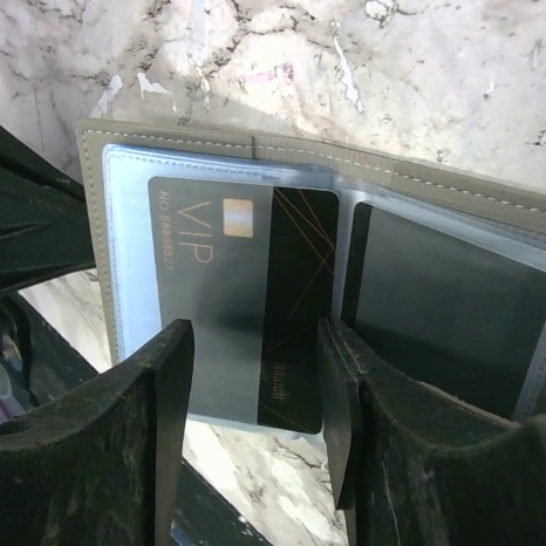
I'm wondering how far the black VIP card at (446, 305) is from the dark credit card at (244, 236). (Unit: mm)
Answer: 59
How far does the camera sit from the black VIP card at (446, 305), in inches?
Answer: 4.9
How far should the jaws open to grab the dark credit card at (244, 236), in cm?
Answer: 5.5
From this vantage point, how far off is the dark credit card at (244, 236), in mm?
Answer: 147
